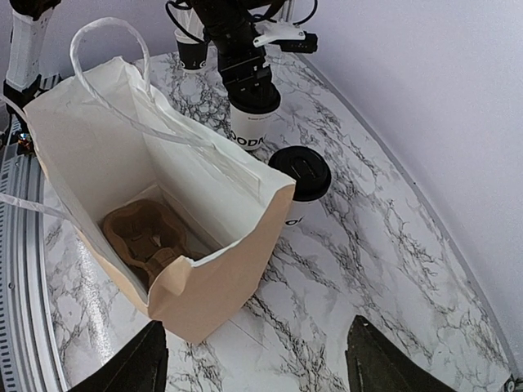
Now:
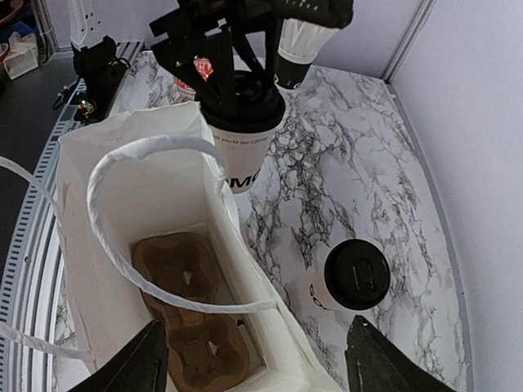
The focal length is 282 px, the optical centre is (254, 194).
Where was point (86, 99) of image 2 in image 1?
[23, 131]
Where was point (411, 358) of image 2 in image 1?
[389, 247]
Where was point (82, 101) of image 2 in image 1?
[21, 135]
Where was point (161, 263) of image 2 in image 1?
[130, 234]
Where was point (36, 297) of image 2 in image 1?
[29, 316]
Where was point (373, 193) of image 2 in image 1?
[296, 126]
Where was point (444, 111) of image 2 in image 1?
[338, 42]
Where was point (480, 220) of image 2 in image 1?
[401, 114]
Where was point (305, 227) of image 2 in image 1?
hidden
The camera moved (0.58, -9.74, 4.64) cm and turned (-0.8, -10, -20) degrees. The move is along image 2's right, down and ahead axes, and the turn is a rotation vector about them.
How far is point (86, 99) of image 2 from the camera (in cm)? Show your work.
Match in image 1: (23, 131)
Lens distortion: too large to triangulate
Depth ≈ 50.9 cm
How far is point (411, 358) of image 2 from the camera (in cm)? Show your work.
Match in image 1: (389, 247)
Lens distortion: too large to triangulate
Depth ≈ 36.4 cm
